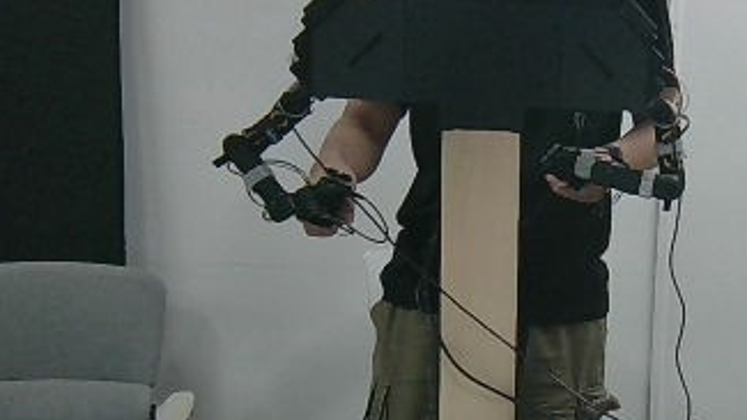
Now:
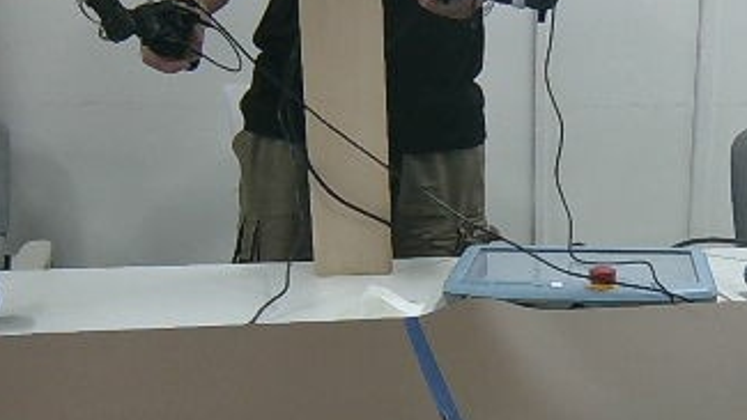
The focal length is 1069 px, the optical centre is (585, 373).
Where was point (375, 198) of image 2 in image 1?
[501, 376]
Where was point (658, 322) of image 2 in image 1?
out of view
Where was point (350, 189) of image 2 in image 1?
[478, 366]
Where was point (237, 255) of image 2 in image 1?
[367, 416]
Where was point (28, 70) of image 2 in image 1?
[188, 233]
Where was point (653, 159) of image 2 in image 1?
out of view
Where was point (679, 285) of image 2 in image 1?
out of view
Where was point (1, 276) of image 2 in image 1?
out of view
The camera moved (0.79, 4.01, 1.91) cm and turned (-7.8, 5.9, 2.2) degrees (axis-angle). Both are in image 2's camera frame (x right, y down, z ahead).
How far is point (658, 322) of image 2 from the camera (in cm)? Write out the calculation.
Same point in image 1: out of view, so can't triangulate
Depth ≈ 73.9 cm
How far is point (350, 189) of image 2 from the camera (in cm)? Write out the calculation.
Same point in image 1: (478, 366)
Lens distortion: small
Corrected for the turn = (478, 366) rotated by (7.8, -5.9, -2.2) degrees = (360, 224)
Parallax in y = 224 - 189 = 35 px
Pixels from centre = 224 - 373 = -149 px
Depth = (focal length · move down - pixels from centre · move ahead) / parallax = (1069 · 4.01 - (-149) · 1.91) / 35 = (4286.69 - (-284.59)) / 35 = 4571.28 / 35 = 130.6 cm
